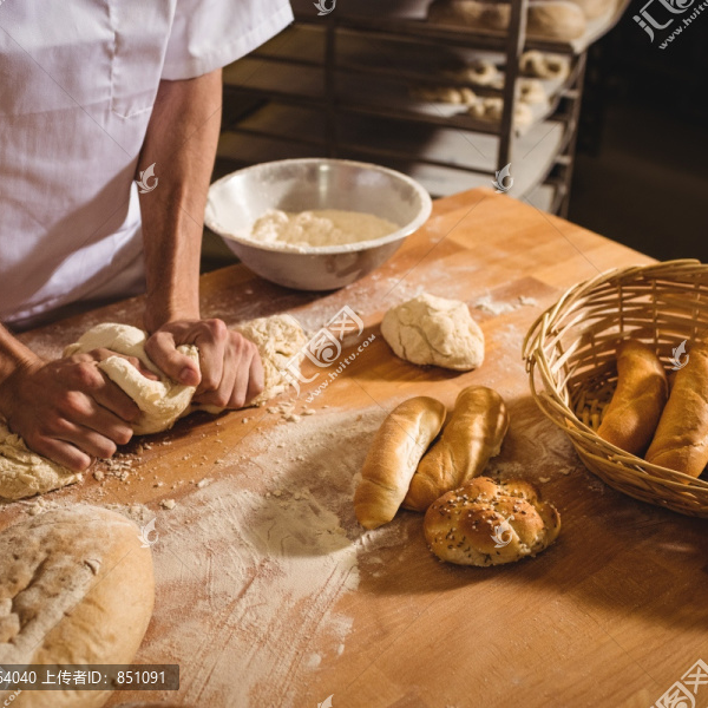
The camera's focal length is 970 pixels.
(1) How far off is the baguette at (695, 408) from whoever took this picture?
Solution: About 107.3 cm.
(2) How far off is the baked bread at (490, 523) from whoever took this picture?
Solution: About 99.6 cm.
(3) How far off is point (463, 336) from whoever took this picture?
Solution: About 128.2 cm.
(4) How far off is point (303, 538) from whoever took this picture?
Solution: About 104.7 cm.
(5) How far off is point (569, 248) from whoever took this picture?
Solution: About 156.4 cm.
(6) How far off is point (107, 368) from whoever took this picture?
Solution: About 113.1 cm.
